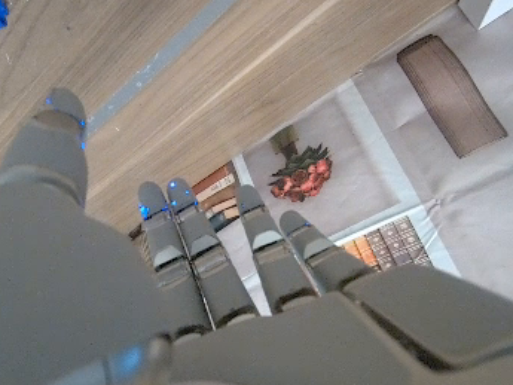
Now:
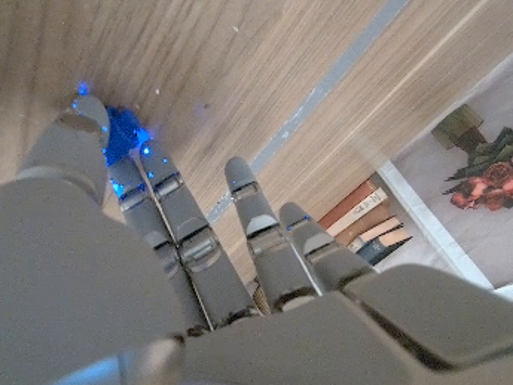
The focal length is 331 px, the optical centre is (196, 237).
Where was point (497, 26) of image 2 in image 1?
[299, 68]
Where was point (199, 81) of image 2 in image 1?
[62, 5]
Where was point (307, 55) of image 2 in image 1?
[147, 23]
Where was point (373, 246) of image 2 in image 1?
[219, 217]
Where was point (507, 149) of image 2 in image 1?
[307, 161]
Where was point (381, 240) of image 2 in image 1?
[225, 213]
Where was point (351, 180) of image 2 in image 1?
[210, 158]
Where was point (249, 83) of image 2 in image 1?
[102, 25]
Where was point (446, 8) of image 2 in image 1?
[252, 35]
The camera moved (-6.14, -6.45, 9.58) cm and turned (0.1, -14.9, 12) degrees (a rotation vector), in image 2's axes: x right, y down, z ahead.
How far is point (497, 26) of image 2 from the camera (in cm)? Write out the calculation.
Same point in image 1: (299, 68)
Lens distortion: small, but non-square pixels can throw off triangulation
Depth by eye ~ 27.1 cm
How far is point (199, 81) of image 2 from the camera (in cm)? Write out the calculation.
Same point in image 1: (62, 5)
Lens distortion: small, but non-square pixels can throw off triangulation
Depth by eye ~ 15.5 cm
